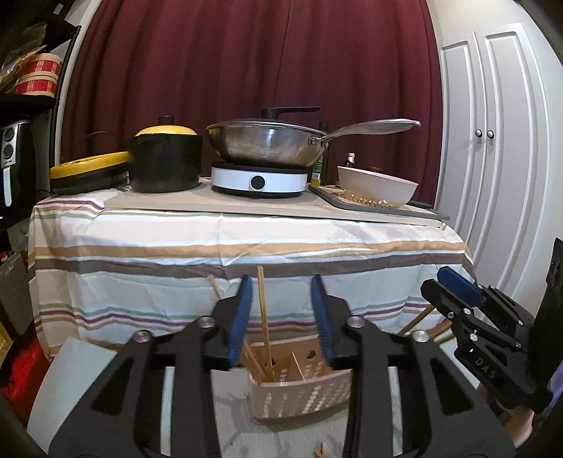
The real-world distance between the spot at (x=394, y=246) and the spot at (x=451, y=233) is approximately 26.3 cm.
In this image, the depth of the striped cloth at (x=246, y=246) is roughly 37.1 cm.
The camera sees the yellow-lidded black pot at (x=165, y=162) at a depth of 45.8 cm.
The wok at (x=267, y=144) has a depth from the camera of 42.5 cm.
From the look of it, the spot at (x=329, y=315) is 8.3 cm from the camera.
The image puts the pink slotted basket at (x=299, y=398) at a depth of 20.5 cm.
Of the bowl at (x=376, y=185) and the spot at (x=338, y=124), the one farther from the camera is the spot at (x=338, y=124).
